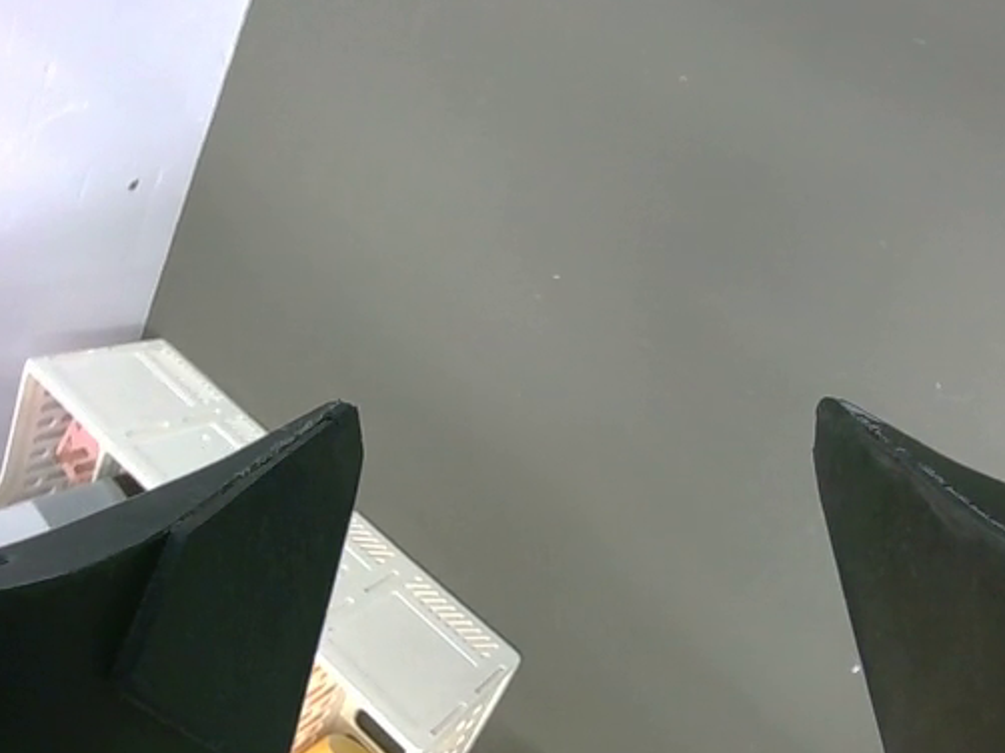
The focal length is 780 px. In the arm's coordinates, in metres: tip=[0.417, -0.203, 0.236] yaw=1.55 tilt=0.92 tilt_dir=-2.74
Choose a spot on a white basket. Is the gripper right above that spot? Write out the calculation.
White basket: at (411, 677)
Spot straight below the gripper: (824, 335)
Offset right in the image ~ -0.181 m
Offset up in the image ~ -0.171 m
Image right, in the arm's axes = (cos(yaw), sin(yaw)) = (cos(1.55), sin(1.55)) = (0.021, 1.000)
Image up, in the arm's axes = (-sin(yaw), cos(yaw)) = (-1.000, 0.021)
Move = offset right * image right + offset up * image up = -0.181 * (0.021, 1.000) + (-0.171) * (-1.000, 0.021) = (0.167, -0.185) m
New position = tip + move = (0.417, -0.203) + (0.167, -0.185) = (0.584, -0.388) m
Length of the move = sqrt(0.167**2 + (-0.185)**2) = 0.249 m
Lined up (within 0.02 m)? 0.249 >= 0.02, so no
